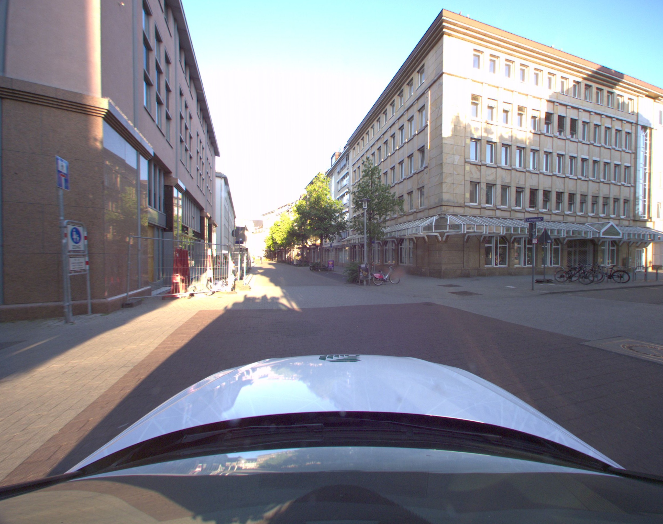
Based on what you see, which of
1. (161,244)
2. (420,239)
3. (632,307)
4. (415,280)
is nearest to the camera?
(632,307)

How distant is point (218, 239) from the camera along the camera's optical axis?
39.4 m

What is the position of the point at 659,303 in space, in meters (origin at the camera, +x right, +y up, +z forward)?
(10.20, -1.34, 7.83)

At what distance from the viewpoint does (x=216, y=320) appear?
19.1 feet

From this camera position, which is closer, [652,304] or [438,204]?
[652,304]

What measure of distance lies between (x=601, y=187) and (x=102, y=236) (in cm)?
3327

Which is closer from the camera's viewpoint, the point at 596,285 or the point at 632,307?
the point at 632,307

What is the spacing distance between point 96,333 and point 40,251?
10.3ft

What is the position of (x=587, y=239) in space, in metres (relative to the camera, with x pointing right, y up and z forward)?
(21.68, 1.78, 21.37)

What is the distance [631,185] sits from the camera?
22.7 m

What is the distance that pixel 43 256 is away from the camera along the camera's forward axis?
5960mm

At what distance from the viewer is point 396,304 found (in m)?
8.39

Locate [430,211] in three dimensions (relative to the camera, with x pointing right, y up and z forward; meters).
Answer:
(6.82, 3.50, 17.95)

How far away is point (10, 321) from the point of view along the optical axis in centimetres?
555

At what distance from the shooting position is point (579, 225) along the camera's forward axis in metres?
19.6

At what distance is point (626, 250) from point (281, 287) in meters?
31.1

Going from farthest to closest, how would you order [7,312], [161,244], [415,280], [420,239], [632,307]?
1. [420,239]
2. [415,280]
3. [161,244]
4. [632,307]
5. [7,312]

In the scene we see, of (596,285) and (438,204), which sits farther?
(438,204)

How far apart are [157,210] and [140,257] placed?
5.04m

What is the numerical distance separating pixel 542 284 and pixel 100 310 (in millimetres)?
17975

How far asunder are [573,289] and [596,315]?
19.6ft

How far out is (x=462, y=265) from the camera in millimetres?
17267

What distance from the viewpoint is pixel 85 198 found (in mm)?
6268
